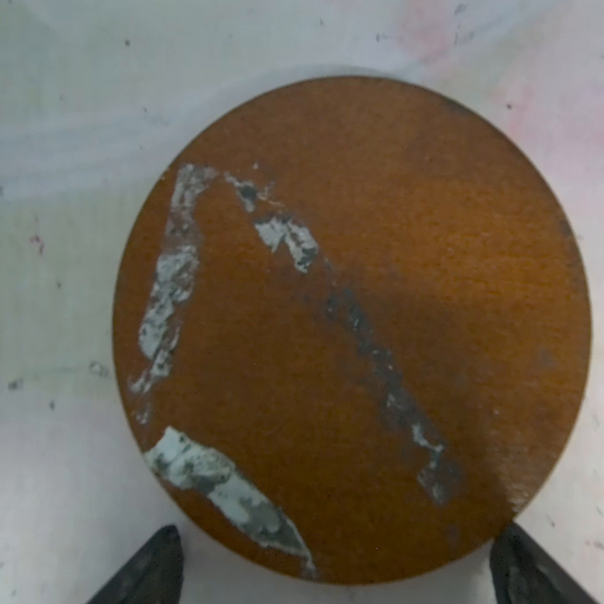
Let's figure out how wide the brown disc is. I need it in inches.
4

How far from the camera would you say the brown disc is? I need it in inches.
4

